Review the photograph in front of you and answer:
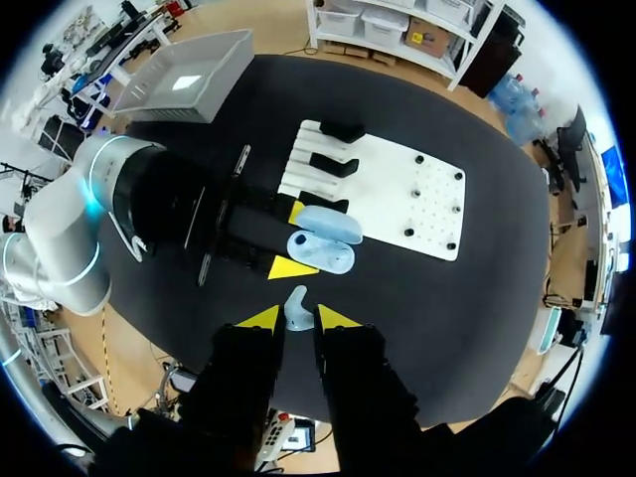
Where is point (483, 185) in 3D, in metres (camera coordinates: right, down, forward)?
(0.329, -0.087, 0.279)

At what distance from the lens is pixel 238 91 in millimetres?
341

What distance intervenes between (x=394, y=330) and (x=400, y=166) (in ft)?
0.822

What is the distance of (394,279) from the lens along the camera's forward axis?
0.281 meters

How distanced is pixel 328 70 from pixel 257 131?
7.97 inches

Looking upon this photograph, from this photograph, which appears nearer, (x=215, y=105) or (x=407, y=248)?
(x=407, y=248)

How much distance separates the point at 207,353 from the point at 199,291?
0.114 m

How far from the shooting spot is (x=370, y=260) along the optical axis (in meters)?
0.286

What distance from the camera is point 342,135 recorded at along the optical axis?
28.1cm

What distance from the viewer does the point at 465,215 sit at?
0.279 m

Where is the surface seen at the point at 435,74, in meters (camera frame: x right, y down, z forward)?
(1.069, -1.302, 1.103)

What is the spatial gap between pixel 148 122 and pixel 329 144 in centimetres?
45.3

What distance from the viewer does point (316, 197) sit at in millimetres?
272

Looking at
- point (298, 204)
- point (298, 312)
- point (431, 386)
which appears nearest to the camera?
point (298, 312)

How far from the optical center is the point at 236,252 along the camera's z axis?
0.167 meters

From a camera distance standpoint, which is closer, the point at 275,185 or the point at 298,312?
the point at 298,312

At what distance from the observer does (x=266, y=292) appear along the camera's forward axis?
29.4cm
